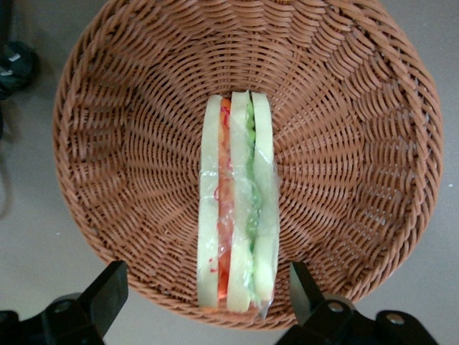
**Question:** Please give the horizontal and the vertical move that line up the jaws with the basket at (x=348, y=85). I need it in cm. Leave out the unit. Positive means right and up.
**Answer:** (10.0, 11.1)

**Question:** What is the projected distance from the fingertips to the basket at (x=348, y=85) along the approach direction (cm)? Leave out the unit.
**Answer:** 6.4

